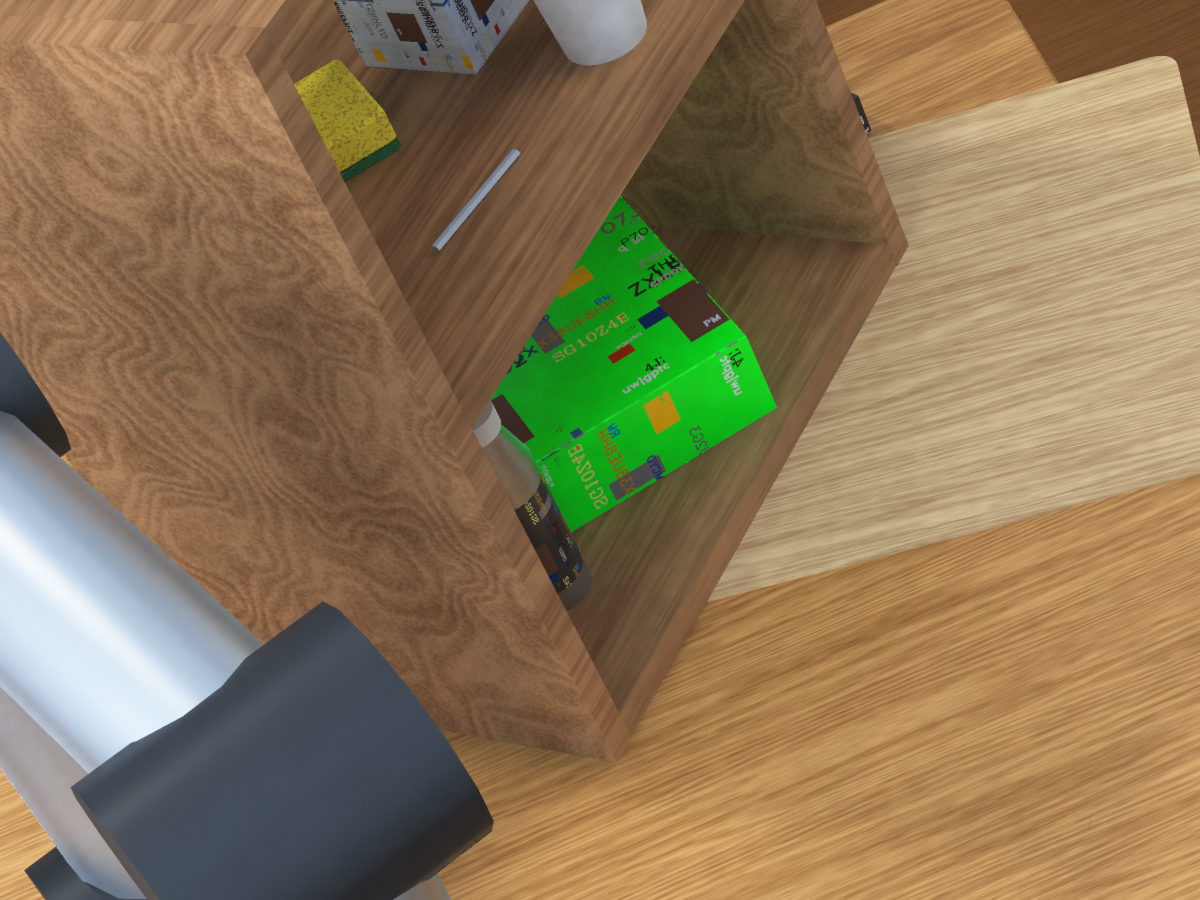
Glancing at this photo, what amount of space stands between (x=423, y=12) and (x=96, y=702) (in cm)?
62.2

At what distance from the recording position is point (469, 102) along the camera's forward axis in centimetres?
182.6

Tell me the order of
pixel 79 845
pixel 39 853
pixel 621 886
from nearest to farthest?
1. pixel 79 845
2. pixel 621 886
3. pixel 39 853

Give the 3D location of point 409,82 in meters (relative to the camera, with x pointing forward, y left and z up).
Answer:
(1.858, 0.103, 0.199)

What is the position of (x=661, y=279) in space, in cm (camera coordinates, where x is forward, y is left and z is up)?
(195.5, -3.5, 9.7)

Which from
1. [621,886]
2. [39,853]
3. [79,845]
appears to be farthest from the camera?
[39,853]

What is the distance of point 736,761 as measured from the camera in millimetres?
1783

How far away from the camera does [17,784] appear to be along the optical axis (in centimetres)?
154.5

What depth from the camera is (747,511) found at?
189.6 cm

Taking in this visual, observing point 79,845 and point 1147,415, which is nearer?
point 79,845

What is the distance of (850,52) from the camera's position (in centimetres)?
217.4

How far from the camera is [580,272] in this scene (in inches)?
78.12

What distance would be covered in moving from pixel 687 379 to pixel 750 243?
176 millimetres

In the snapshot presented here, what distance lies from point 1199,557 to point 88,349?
1.898 feet

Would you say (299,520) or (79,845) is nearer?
(79,845)

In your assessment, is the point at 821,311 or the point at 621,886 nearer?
the point at 621,886

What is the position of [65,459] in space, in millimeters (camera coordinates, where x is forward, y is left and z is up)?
(2155, 335, -6)

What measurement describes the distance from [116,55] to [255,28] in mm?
74

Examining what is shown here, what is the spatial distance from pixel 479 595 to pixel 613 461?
186 millimetres

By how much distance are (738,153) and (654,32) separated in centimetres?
20.0

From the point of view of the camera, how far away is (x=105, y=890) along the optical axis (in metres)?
1.59

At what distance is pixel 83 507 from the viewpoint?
1357 millimetres

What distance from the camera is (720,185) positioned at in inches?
79.91
